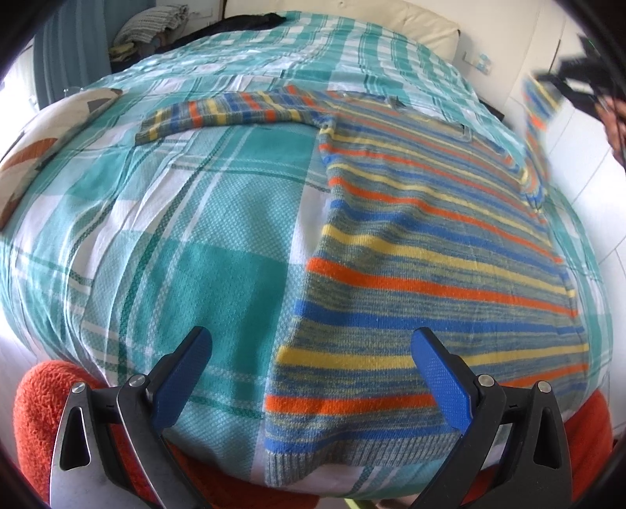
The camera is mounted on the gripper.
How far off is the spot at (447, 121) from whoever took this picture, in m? approximately 0.340 m
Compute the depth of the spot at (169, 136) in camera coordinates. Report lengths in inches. approximately 8.3 in
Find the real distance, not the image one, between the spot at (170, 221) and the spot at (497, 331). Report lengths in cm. approximately 25.1 cm
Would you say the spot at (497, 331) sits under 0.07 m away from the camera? no
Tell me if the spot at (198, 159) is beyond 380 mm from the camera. no
